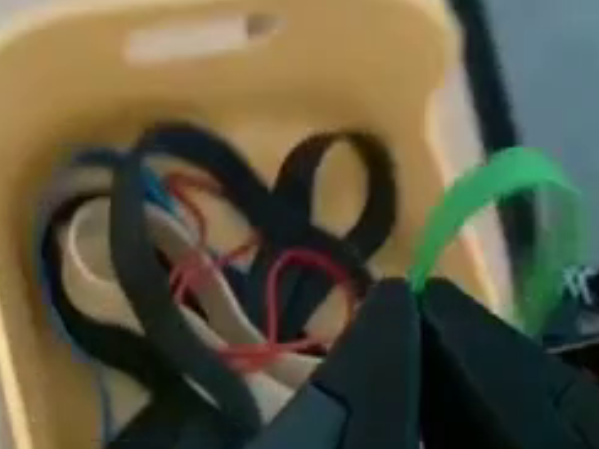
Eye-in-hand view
Estimate the distance from the camera to the surface at column 212, row 415. Report lengths in inches. -> 9 inches
Does the camera see the surface at column 556, row 69 from a shorter distance than the bin @ column 11, row 133? Yes or no? -> no
Please tell me the depth of the surface at column 114, row 126 as seen from the camera. Report lengths in inches. -> 10 inches
From the camera, how far is the surface at column 192, row 187? Report lengths in inches. -> 10 inches
Checking: how far is the surface at column 57, row 138 from my camera right now? Report lengths in inches. -> 10 inches
whats closer to the camera the surface at column 394, row 62 or the surface at column 460, row 136 -> the surface at column 394, row 62
